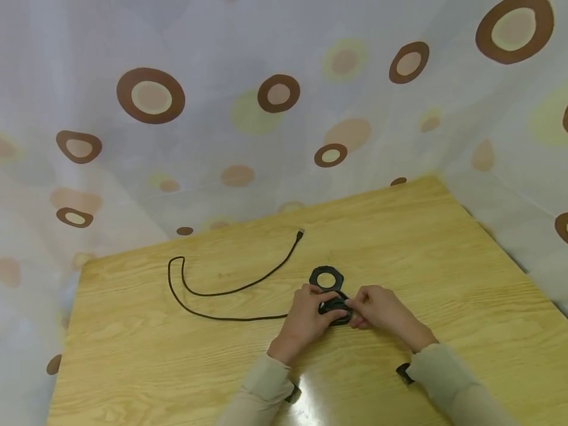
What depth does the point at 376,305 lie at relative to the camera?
19.58 inches

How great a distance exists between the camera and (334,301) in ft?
1.942

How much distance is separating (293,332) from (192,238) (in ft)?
1.372

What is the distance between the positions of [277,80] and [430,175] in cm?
50.3

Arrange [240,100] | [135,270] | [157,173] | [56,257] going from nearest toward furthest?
1. [240,100]
2. [157,173]
3. [56,257]
4. [135,270]

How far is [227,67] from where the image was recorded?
447mm

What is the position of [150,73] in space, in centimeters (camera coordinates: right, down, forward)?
(-20.2, -23.3, 42.7)

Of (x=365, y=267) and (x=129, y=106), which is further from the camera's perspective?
(x=365, y=267)

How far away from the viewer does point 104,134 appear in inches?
18.61

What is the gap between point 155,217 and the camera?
27.08 inches

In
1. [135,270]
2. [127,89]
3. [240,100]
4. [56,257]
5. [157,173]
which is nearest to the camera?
[127,89]

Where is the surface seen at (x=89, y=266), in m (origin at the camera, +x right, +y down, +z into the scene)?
(-0.525, 0.161, 0.751)

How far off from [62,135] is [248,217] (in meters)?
0.449

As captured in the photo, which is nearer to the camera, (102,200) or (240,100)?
(240,100)

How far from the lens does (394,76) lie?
0.532m

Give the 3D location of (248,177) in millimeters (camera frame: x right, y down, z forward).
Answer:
(-79, -89, 649)

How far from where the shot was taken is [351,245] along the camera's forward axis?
70.5cm

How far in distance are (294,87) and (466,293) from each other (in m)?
0.542

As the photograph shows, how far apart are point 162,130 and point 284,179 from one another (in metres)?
0.297

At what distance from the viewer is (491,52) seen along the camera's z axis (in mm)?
506

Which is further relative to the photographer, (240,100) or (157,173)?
(157,173)

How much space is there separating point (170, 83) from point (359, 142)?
40.0 cm

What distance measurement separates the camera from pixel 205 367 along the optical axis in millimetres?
570
